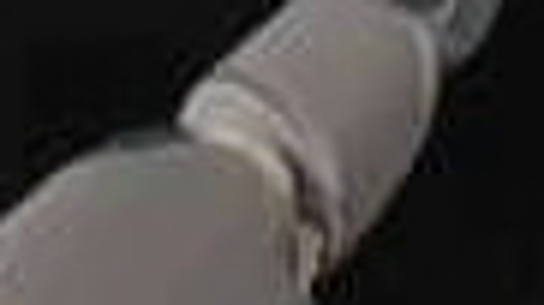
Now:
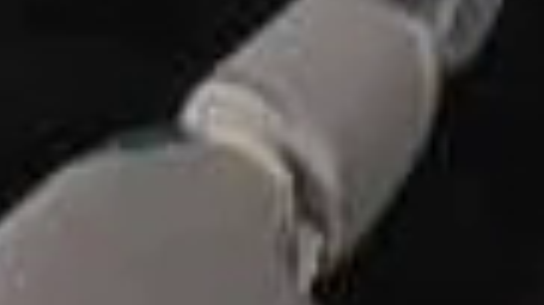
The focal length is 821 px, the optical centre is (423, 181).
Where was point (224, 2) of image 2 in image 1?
out of view
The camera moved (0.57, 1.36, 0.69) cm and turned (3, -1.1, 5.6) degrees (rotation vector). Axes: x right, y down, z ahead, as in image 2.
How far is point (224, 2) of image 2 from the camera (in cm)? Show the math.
Match in image 1: out of view, so can't triangulate
Depth by eye: about 81.8 cm
